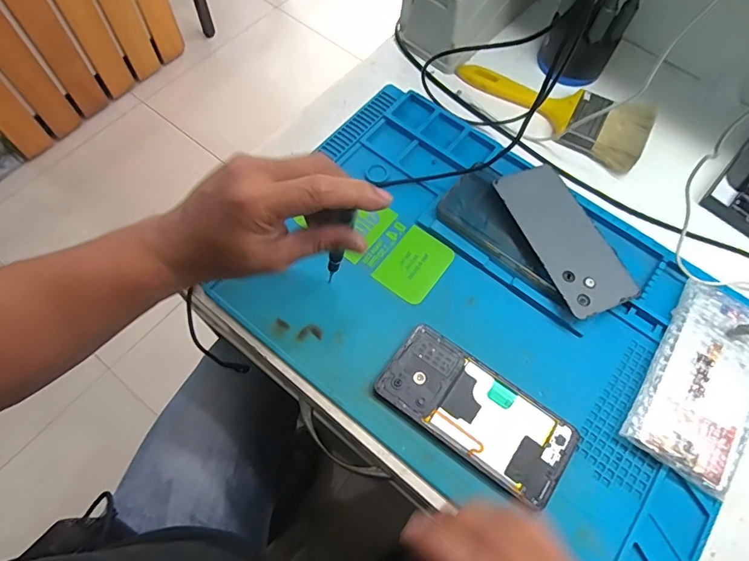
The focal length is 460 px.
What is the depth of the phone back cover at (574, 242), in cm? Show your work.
Edge pixels: (523, 170), (611, 308)
True size across the line of sight ~ 15.6 cm
Apparent size = sqrt((611 - 523)**2 + (308 - 170)**2) = 164 px
Depth = focal length * true size / apparent size = 460 * 15.6 / 164 = 43.8 cm
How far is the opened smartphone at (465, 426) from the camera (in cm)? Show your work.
Edge pixels: (392, 356), (561, 473)
True size across the line of sight ~ 17.2 cm
Apparent size = sqrt((561 - 392)**2 + (473 - 356)**2) = 206 px
Depth = focal length * true size / apparent size = 460 * 17.2 / 206 = 38.4 cm
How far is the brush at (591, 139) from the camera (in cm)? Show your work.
Edge pixels: (456, 76), (655, 119)
True size across the line of sight ~ 22.8 cm
Apparent size = sqrt((655 - 456)**2 + (119 - 76)**2) = 204 px
Depth = focal length * true size / apparent size = 460 * 22.8 / 204 = 51.4 cm
